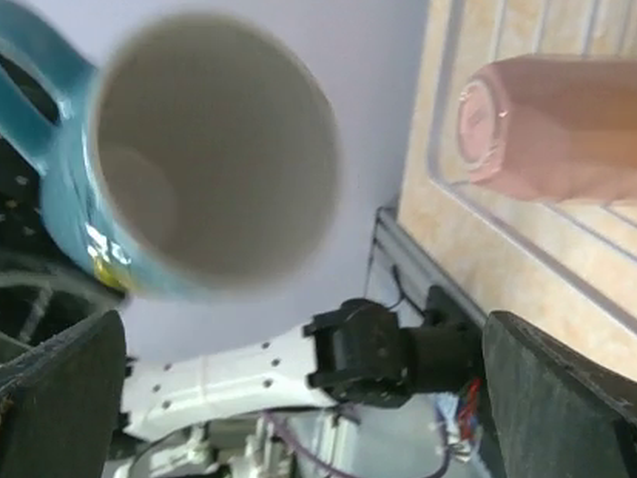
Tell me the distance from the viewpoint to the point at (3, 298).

Looks like 10.6 inches.

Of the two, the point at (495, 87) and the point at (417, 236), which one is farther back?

The point at (417, 236) is farther.

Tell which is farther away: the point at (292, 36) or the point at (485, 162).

That's the point at (292, 36).

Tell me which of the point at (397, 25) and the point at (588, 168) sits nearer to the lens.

The point at (588, 168).

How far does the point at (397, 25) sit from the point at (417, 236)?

They're about 10.3 inches apart.

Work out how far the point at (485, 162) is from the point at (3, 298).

Around 9.1 inches, point to point.

